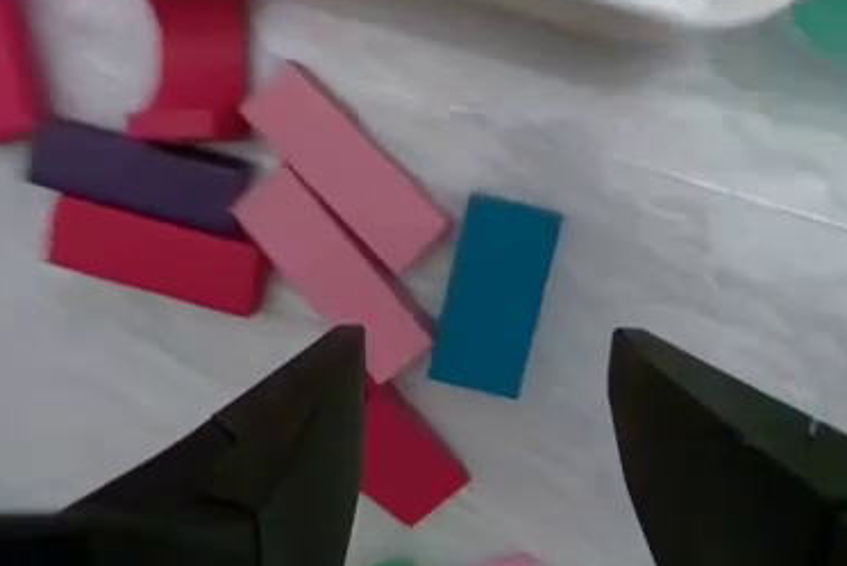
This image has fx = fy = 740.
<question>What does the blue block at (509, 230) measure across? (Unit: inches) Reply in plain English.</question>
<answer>The true width of the blue block at (509, 230) is 1.1 in.</answer>
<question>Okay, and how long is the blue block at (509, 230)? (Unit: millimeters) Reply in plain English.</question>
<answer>Measured end to end, the blue block at (509, 230) is approximately 60 mm.</answer>
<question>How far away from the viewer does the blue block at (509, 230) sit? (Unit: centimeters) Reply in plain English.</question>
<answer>The blue block at (509, 230) has a depth from the camera of 23.0 cm.</answer>
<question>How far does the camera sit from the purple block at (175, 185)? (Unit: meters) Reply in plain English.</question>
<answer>Measured from the camera, the purple block at (175, 185) is 0.244 m away.</answer>
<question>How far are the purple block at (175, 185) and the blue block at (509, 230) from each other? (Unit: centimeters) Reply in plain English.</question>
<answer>A string stretched from the purple block at (175, 185) to the blue block at (509, 230) would measure 11.0 cm.</answer>
